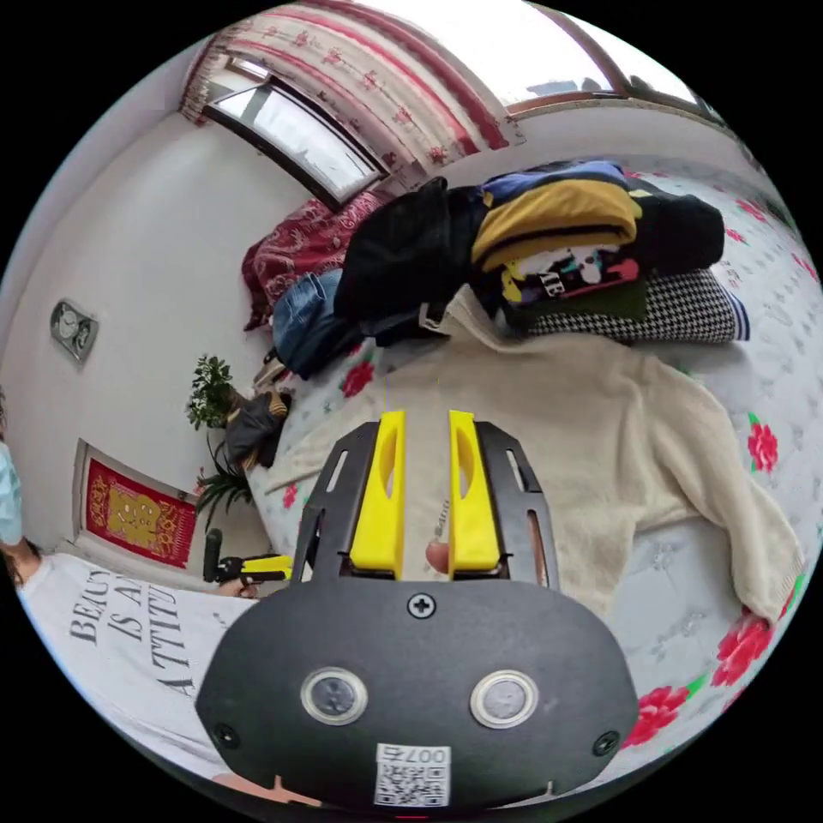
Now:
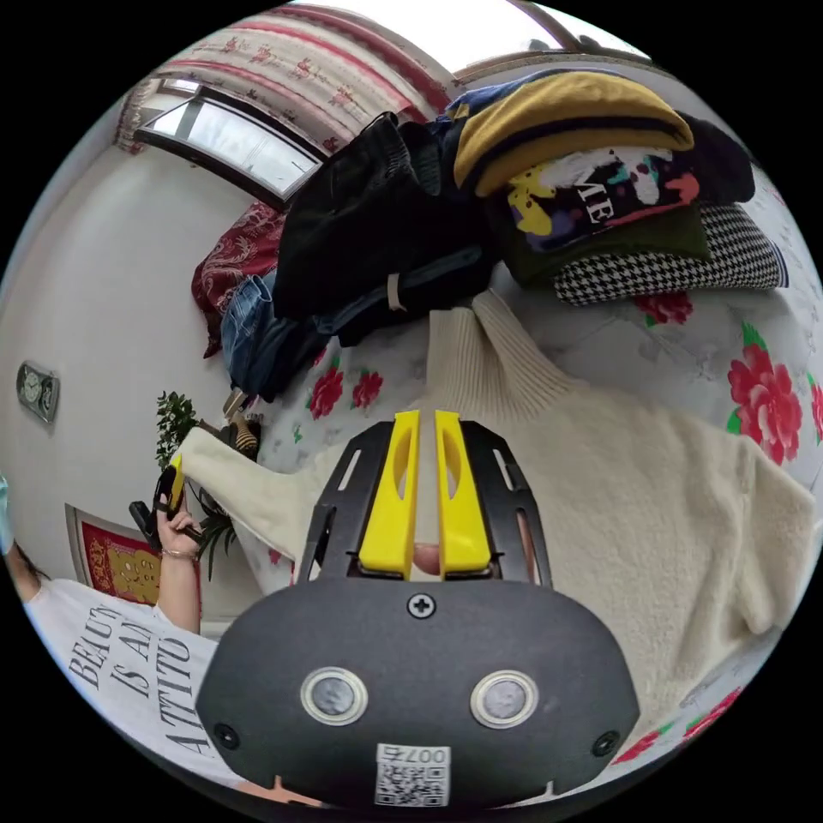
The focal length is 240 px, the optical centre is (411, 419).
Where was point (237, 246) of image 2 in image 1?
[291, 237]
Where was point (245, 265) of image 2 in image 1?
[297, 256]
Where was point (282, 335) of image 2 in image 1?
[329, 328]
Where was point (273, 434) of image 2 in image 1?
[302, 406]
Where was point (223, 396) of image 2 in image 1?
[255, 368]
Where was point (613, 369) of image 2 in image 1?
[556, 390]
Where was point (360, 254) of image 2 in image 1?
[405, 287]
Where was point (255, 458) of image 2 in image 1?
[282, 424]
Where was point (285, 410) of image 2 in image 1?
[317, 388]
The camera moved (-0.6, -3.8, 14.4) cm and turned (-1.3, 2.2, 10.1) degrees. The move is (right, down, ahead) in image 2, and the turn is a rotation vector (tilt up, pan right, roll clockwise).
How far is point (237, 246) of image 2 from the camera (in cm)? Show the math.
Match in image 1: (291, 237)
Lens distortion: too large to triangulate
Depth by eye: about 82.3 cm
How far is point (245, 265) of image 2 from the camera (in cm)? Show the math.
Match in image 1: (297, 256)
Lens distortion: too large to triangulate
Depth by eye: about 85.3 cm
